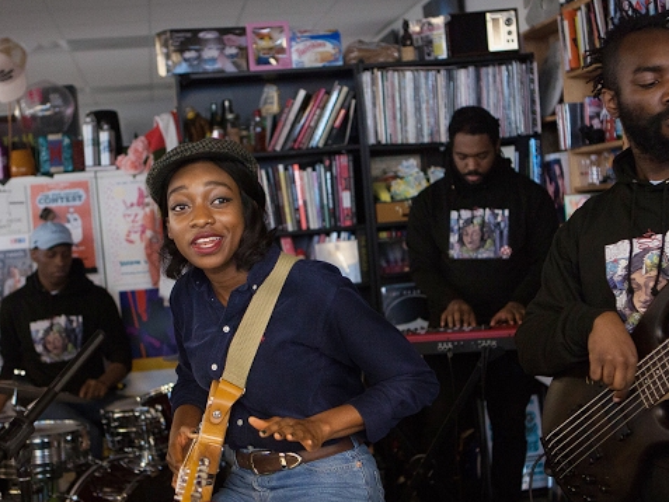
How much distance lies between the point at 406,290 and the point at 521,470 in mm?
1383

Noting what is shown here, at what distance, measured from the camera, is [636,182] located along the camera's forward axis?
2.38m

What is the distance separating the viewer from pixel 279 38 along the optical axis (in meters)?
5.56

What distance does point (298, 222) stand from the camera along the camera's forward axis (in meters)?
5.51

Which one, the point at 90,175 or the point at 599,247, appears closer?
the point at 599,247

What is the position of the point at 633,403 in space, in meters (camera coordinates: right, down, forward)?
(0.68, 0.35, 2.30)

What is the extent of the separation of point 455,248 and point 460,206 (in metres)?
0.20

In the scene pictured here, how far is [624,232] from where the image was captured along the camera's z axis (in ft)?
7.79

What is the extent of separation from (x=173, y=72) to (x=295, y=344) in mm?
3518

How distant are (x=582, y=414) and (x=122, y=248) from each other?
12.6 feet

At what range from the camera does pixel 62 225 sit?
5571 mm

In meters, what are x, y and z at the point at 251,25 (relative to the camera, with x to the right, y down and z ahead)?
(-0.44, -1.19, 5.50)

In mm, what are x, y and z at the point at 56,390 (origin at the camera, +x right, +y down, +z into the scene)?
(-685, 345, 2547)

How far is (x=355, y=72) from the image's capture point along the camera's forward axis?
5.53 metres

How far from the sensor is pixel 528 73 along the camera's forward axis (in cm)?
557

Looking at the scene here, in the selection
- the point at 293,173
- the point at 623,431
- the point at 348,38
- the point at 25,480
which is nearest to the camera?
the point at 623,431

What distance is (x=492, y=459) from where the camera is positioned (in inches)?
173

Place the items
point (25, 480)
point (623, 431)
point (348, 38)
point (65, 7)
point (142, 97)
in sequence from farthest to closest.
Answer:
point (142, 97)
point (348, 38)
point (65, 7)
point (25, 480)
point (623, 431)

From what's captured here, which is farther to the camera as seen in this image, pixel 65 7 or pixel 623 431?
pixel 65 7

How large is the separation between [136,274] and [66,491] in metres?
1.80

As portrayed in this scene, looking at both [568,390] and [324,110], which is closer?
[568,390]

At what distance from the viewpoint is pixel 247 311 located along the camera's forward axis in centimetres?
231

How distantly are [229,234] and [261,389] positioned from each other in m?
0.37
